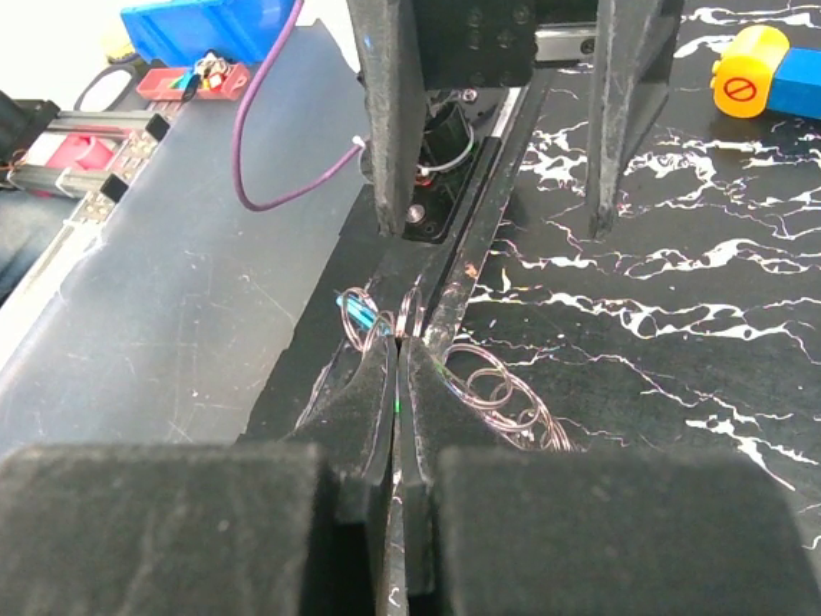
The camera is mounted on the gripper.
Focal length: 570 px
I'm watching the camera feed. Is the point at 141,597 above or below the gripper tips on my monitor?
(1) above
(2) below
2
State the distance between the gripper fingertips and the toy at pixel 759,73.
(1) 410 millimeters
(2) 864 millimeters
1
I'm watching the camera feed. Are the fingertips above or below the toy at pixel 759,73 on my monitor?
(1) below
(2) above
1
